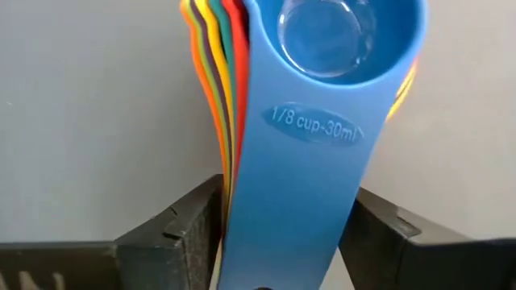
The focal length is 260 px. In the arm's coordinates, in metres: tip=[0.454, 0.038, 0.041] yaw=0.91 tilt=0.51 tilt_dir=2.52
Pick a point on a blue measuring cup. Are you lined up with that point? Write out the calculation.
Blue measuring cup: pixel (335, 47)
Spot straight below the gripper: (283, 190)
Offset right in the picture ≈ 0.011 m
Offset up in the picture ≈ 0.038 m
Picture right, in the arm's axes = (cos(yaw), sin(yaw)) = (cos(0.91), sin(0.91)) = (0.614, 0.790)
Picture up, in the arm's axes = (-sin(yaw), cos(yaw)) = (-0.790, 0.614)
Move = offset right × picture right + offset up × picture up = 0.011 × (0.614, 0.790) + 0.038 × (-0.790, 0.614) = (-0.023, 0.032) m
New position = tip + move = (0.454, 0.038) + (-0.023, 0.032) = (0.431, 0.070) m
Distance to move = √((-0.023)² + 0.032²) = 0.039 m
Lined up (within 0.02 m)? 0.039 ≥ 0.02, so no
